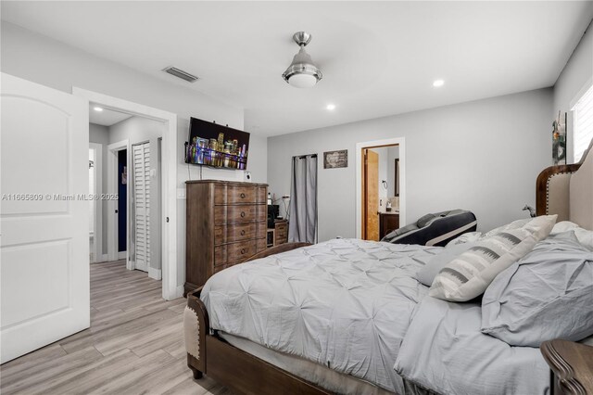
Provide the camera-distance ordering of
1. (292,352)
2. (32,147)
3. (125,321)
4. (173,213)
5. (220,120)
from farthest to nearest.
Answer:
(220,120), (173,213), (125,321), (32,147), (292,352)

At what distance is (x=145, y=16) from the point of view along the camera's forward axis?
6.69ft

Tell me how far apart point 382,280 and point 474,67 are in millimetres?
2643

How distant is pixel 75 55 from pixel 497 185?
5050 mm

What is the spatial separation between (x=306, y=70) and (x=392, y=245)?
1.77 meters

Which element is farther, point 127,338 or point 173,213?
point 173,213

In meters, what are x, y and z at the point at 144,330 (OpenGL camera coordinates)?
(-1.38, -1.20, -2.42)

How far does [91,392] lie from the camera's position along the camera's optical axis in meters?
1.64

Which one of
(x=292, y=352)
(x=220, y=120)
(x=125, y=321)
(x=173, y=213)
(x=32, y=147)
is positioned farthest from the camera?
(x=220, y=120)

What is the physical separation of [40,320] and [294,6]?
3.10m

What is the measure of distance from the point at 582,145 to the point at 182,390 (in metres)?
3.80

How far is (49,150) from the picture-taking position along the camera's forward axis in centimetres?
222

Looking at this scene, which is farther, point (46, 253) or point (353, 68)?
point (353, 68)

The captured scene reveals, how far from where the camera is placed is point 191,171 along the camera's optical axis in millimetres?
3432

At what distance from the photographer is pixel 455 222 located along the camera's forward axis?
11.2 ft

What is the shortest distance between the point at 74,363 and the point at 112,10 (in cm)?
259

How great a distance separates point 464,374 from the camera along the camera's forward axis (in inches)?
33.7

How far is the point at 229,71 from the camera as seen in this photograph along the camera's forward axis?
9.59 feet

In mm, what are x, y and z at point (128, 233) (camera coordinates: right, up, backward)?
(-2866, -608, -4570)

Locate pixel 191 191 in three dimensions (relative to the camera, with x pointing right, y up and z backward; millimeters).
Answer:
(-1290, 74, -3289)

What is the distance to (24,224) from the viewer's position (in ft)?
6.76

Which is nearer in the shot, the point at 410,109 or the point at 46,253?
the point at 46,253

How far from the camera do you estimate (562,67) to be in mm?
2820
